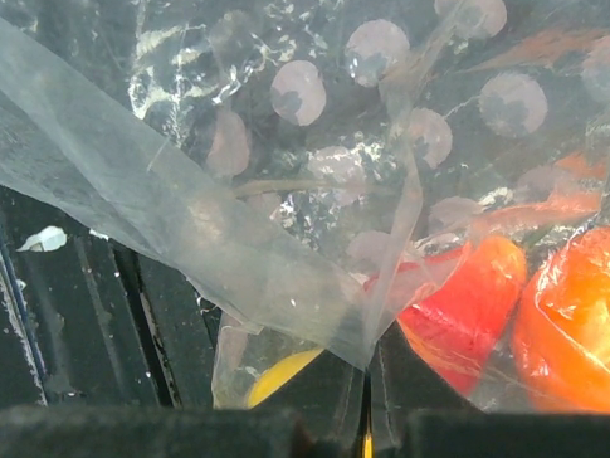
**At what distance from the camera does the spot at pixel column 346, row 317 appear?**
13.6 cm

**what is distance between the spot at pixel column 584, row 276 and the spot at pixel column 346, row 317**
9.0 cm

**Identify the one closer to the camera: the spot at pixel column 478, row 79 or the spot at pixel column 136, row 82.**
the spot at pixel column 478, row 79

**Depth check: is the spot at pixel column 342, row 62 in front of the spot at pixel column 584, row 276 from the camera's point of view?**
no

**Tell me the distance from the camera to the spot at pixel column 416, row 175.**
23.4 cm

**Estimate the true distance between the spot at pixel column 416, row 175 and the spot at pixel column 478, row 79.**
4.8 cm

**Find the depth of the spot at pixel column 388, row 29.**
24.2 cm

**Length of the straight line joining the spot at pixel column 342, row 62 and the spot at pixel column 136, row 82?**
10.7 cm

